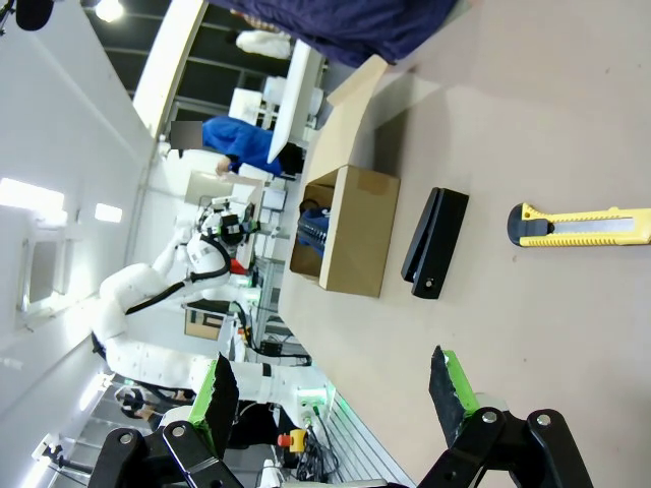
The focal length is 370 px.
Input: Point to the yellow knife.
Output: (580,227)
Input: Who is nearer to the camera, point (32,153) or point (222,205)?
Output: point (222,205)
Input: Point (505,434) is how far from the camera (centimeters)? Digits only.
Output: 10.0
